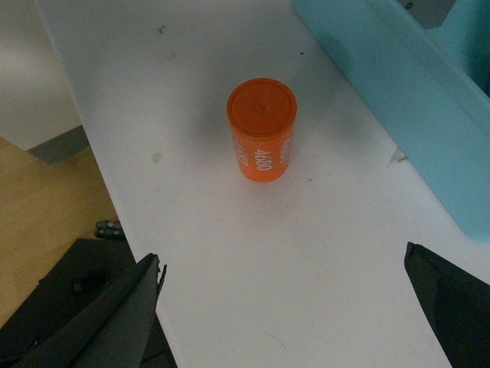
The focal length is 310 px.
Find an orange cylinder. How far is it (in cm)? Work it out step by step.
Position in the image: (261, 107)
Endpoints: (230, 125), (292, 134)
Size in pixels = √((292 - 230)² + (134 - 125)²) = 63 px
Actual size ≈ 4.1 cm
Distance from the camera = focal length · actual size / size in pixels = 310 · 4.1 / 63 = 20.2 cm
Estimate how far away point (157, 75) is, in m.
0.303
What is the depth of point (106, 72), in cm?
30.8
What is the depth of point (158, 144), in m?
0.277
